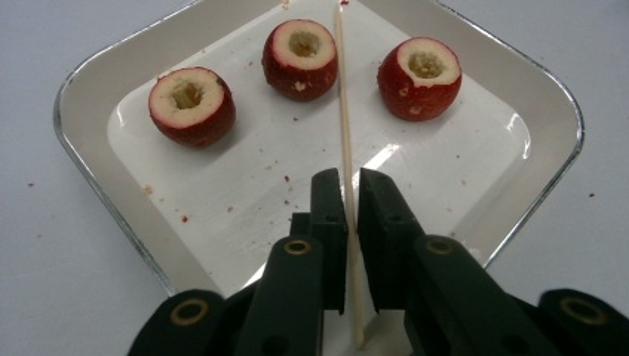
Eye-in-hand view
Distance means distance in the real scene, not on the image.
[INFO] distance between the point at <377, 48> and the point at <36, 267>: 158 millimetres
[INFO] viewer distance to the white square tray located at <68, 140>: 107 millimetres
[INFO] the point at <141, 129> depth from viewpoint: 128 millimetres
